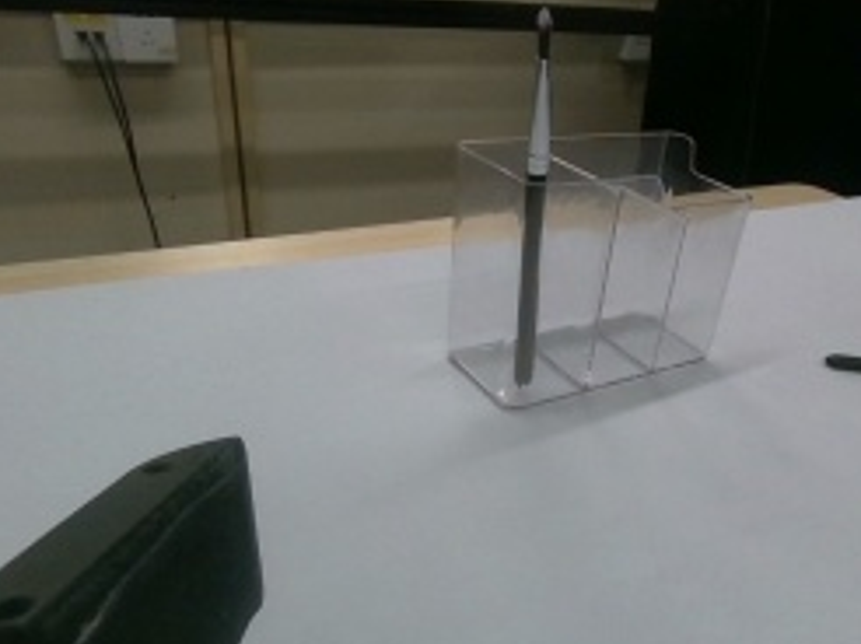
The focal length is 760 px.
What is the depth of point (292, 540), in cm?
25.3
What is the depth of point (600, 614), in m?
0.24
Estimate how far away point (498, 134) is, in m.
1.73
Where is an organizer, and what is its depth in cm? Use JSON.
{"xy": [642, 218], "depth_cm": 31.4}
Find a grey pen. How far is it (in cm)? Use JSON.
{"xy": [540, 145], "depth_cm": 27.1}
